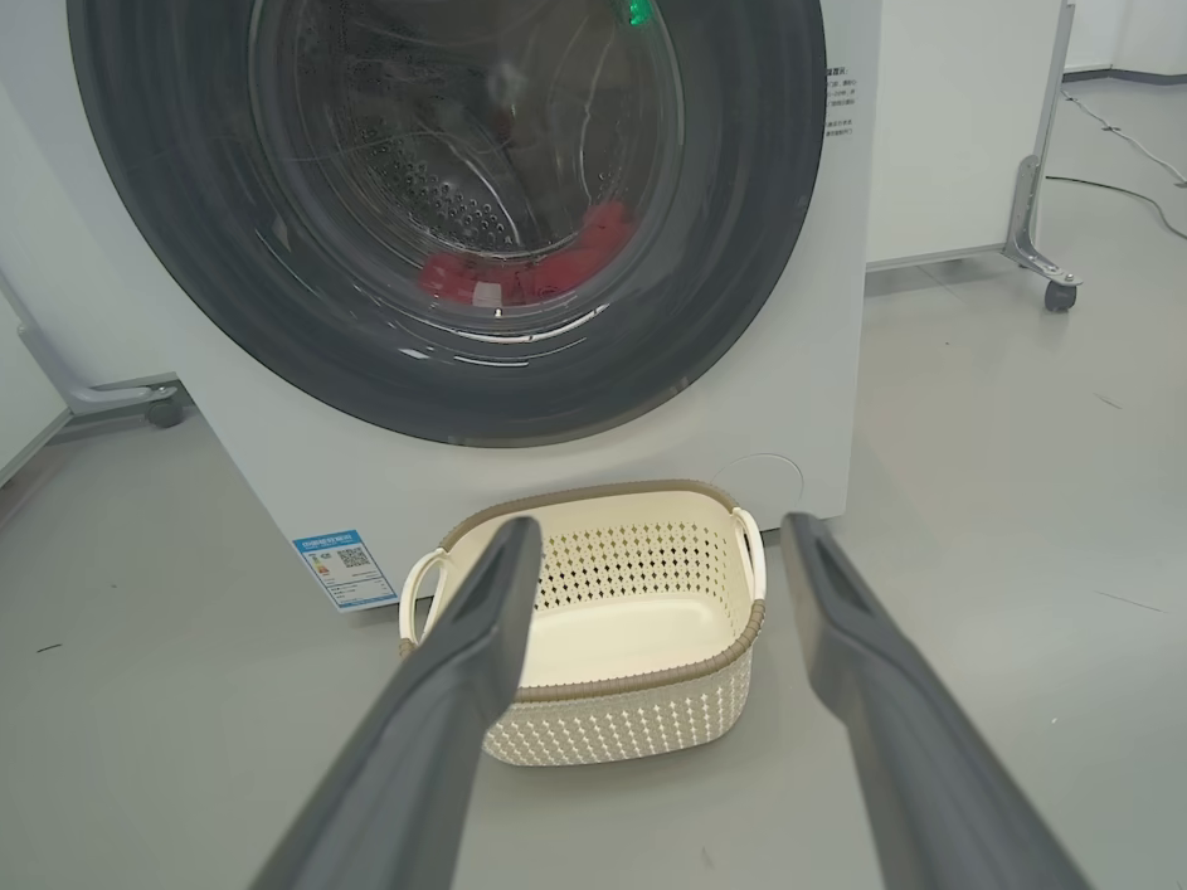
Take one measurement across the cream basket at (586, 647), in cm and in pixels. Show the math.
Physical size: about 24.0 cm
Opposite edges: (571, 492), (598, 762)
Apparent size = sqrt((598 - 571)^2 + (762 - 492)^2) = 271 px
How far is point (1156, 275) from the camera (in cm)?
115.8
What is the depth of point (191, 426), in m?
1.099
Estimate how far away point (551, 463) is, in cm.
58.3
